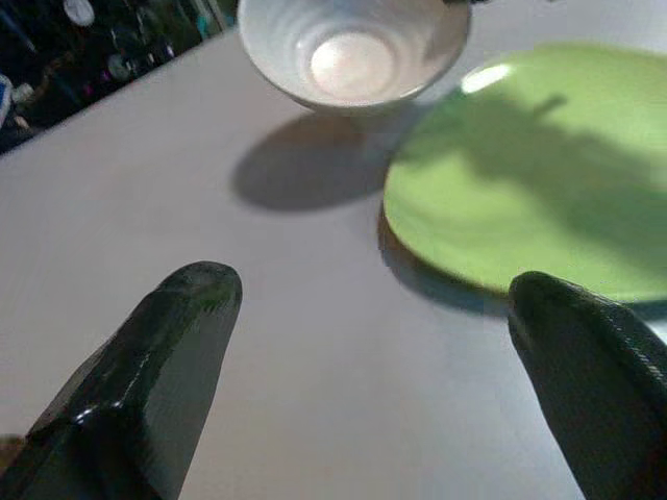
distance the surface at (x=453, y=479) to the surface at (x=193, y=428)	12 centimeters
the surface at (x=349, y=297) depth	24 centimeters
farther one between the surface at (x=341, y=424) and the surface at (x=446, y=178)	the surface at (x=446, y=178)
3D dist the surface at (x=446, y=178) to the surface at (x=341, y=424)	16 centimeters
farther item, the surface at (x=453, y=479) vs the surface at (x=413, y=113)	the surface at (x=413, y=113)
the surface at (x=413, y=113) to the surface at (x=8, y=424) straight line	34 centimeters
the surface at (x=193, y=428) distance from lens	8 centimeters
